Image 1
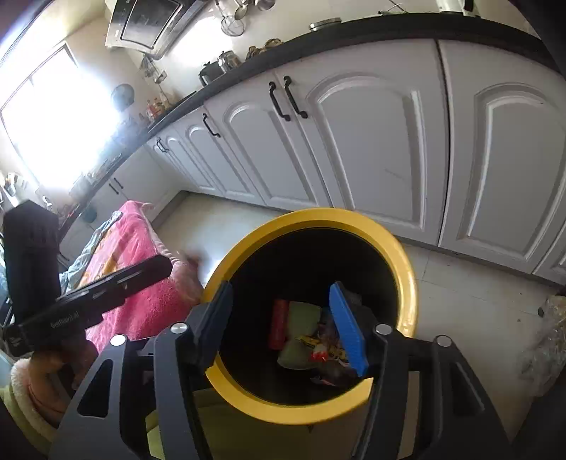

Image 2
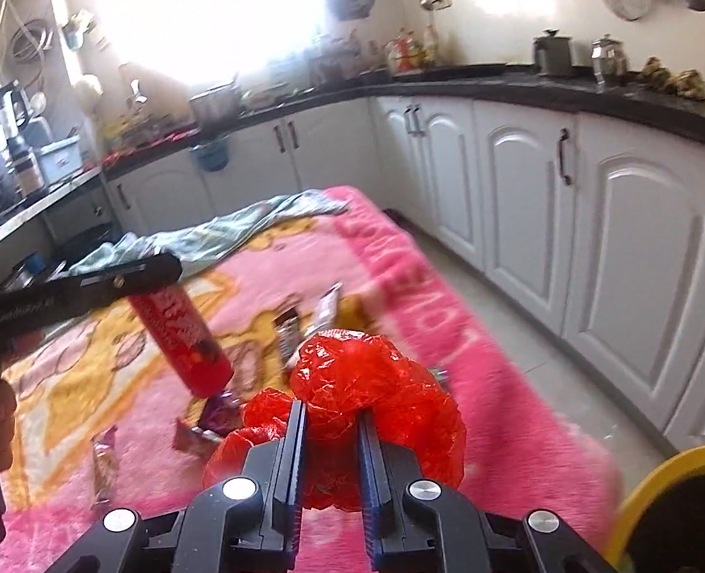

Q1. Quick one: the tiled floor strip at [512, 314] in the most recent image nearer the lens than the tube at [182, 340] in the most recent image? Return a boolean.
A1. False

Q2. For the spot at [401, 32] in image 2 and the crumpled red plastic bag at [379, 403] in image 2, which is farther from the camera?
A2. The spot at [401, 32] in image 2

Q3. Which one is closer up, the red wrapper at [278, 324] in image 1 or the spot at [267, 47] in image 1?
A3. The red wrapper at [278, 324] in image 1

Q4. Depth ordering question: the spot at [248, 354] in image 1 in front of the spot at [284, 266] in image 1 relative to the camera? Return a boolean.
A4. True

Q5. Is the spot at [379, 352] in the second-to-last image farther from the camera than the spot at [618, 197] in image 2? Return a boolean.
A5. False

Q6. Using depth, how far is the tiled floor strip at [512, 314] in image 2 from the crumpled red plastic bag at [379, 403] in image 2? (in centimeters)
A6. 122.1 cm

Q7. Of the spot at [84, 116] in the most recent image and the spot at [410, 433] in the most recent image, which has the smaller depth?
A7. The spot at [410, 433] in the most recent image

